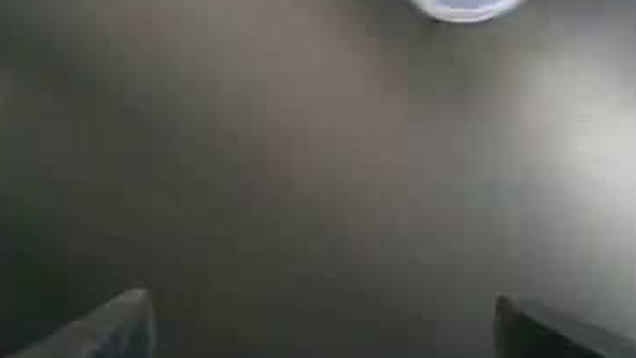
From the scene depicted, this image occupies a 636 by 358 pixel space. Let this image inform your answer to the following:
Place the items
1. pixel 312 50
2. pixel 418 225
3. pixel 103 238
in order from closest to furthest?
pixel 418 225 → pixel 312 50 → pixel 103 238

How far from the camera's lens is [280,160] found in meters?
0.233

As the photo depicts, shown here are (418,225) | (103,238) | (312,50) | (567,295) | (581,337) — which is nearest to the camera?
(581,337)

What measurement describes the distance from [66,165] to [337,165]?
14.3 cm

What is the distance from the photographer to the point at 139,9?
0.926 ft

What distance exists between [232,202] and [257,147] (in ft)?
0.082

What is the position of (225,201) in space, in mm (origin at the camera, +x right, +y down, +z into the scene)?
(-39, 9, 239)

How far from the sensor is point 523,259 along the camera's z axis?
19.0 cm

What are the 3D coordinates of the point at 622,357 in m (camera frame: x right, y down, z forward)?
(0.041, 0.024, 0.079)

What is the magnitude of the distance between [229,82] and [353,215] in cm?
8.4

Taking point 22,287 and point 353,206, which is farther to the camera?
point 22,287

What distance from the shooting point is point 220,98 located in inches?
9.89

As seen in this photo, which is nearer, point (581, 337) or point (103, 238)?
point (581, 337)

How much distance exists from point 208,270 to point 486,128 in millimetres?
121

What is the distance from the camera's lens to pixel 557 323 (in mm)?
92

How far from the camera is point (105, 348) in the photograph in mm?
80

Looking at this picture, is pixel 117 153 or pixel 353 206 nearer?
pixel 353 206

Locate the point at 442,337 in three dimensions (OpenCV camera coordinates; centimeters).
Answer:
(4.1, 5.4, 19.4)

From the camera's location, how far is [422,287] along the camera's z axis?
20.0cm

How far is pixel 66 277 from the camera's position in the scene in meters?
0.262

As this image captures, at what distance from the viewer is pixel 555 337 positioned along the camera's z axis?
0.089m

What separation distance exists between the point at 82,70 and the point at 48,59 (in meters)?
0.027

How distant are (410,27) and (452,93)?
0.032m
